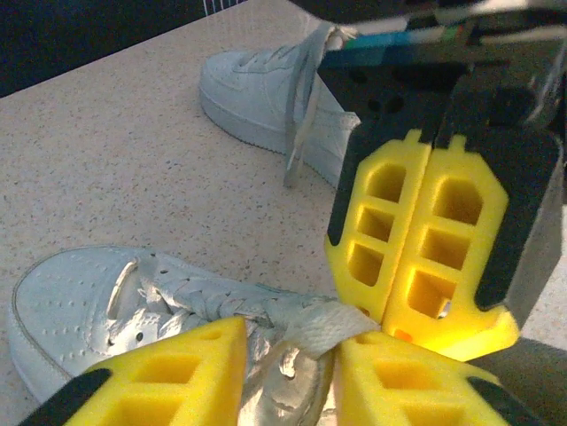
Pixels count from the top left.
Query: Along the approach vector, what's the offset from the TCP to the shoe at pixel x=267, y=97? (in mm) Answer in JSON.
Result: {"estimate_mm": 235}
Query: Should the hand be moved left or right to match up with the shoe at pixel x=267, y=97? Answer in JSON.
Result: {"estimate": "left"}
